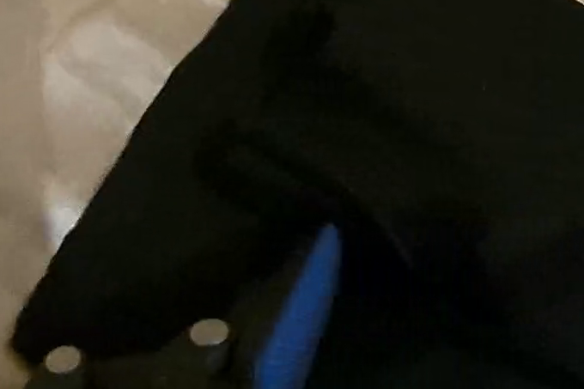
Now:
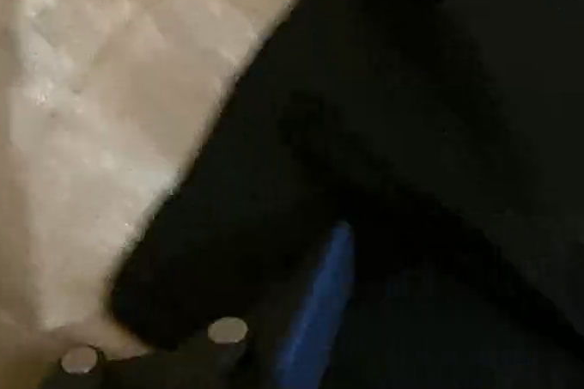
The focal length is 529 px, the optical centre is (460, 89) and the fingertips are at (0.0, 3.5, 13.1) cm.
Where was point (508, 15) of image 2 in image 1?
[455, 25]
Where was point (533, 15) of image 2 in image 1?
[486, 22]
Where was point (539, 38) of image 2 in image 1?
[493, 45]
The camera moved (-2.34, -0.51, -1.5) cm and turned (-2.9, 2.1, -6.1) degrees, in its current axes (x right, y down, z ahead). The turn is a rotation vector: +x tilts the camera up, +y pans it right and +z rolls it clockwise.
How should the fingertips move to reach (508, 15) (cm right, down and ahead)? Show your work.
Same point in image 1: (455, 25)
Lens distortion: small
With the camera's turn undone = (455, 25) rotated by (2.9, -2.1, 6.1) degrees = (444, -4)
Disparity in x = 444 - 508 = -64 px
Pixels from centre = 444 - 460 = -16 px
Depth = (focal length * move right - pixels from centre * move ahead) / disparity = (529 * (-2.34) - (-16) * (-1.5)) / (-64) = (-1237.86 - 24) / (-64) = -1261.86 / (-64) = 19.7 cm
Right of the camera = (x - centre x) * depth / focal length = (508 - 460) * 19.7 / 529 = 1.8 cm
Down from the camera = (y - centre y) * depth / focal length = (15 - 89) * 19.7 / 529 = -2.8 cm
Offset = (right, down, depth) - fingertips = (1.8, -2.8, 19.7) - (0.0, 3.5, 13.1) = (1.8, -6.3, 6.6) cm
Between the fingers? no
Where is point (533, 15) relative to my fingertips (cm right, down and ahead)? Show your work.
Same point in image 1: (486, 22)
Lens distortion: small
With the camera's turn undone = (486, 22) rotated by (2.9, -2.1, 6.1) degrees = (475, -3)
Disparity in x = 475 - 533 = -58 px
Pixels from centre = 475 - 460 = 15 px
Depth = (focal length * move right - pixels from centre * move ahead) / disparity = (529 * (-2.34) - 15 * (-1.5)) / (-58) = (-1237.86 - (-22.5)) / (-58) = -1215.36 / (-58) = 21.0 cm
Right of the camera = (x - centre x) * depth / focal length = (533 - 460) * 21.0 / 529 = 2.9 cm
Down from the camera = (y - centre y) * depth / focal length = (15 - 89) * 21.0 / 529 = -2.9 cm
Offset = (right, down, depth) - fingertips = (2.9, -2.9, 21.0) - (0.0, 3.5, 13.1) = (2.9, -6.4, 7.9) cm
Between the fingers? no
